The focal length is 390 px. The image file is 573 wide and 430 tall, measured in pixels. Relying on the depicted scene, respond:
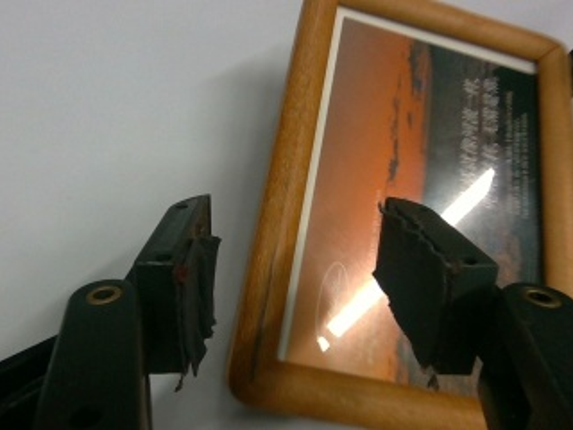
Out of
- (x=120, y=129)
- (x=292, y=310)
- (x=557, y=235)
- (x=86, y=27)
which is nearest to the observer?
(x=292, y=310)

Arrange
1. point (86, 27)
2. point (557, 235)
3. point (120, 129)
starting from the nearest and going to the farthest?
point (557, 235) → point (120, 129) → point (86, 27)

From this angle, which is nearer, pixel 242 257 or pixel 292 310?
pixel 292 310

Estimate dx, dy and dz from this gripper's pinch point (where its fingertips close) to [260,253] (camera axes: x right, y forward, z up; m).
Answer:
(-0.011, 0.010, -0.010)

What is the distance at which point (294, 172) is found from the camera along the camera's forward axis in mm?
132

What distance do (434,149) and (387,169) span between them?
22mm

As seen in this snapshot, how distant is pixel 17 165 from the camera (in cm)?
14.9

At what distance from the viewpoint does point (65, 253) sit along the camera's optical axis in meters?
0.136

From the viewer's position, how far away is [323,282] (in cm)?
12.6

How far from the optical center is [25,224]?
0.138 meters

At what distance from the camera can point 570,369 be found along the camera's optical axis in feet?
0.180

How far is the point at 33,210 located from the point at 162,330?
0.104 metres

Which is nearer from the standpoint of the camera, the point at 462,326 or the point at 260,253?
the point at 462,326

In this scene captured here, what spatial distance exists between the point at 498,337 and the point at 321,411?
6.2cm

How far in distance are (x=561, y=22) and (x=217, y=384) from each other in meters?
0.393

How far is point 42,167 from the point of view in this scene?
0.151 m

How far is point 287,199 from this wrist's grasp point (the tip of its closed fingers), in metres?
0.018

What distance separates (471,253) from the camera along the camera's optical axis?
2.90 inches

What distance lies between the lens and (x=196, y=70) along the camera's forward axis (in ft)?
0.662

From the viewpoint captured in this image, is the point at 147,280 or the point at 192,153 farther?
the point at 192,153

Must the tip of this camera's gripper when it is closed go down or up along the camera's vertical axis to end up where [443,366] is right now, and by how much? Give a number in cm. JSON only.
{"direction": "down", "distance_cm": 2.7}

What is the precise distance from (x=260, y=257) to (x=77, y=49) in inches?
6.04

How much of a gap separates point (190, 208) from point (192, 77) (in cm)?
13.2

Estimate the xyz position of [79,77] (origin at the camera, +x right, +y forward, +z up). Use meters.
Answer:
(-0.099, 0.180, 0.066)

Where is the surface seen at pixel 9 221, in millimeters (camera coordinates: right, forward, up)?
(-102, 137, -2)

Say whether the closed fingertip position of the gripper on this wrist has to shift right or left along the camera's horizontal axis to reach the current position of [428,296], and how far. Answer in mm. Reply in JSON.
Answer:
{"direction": "right", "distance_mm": 25}

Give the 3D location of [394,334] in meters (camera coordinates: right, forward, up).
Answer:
(0.035, 0.127, -0.038)
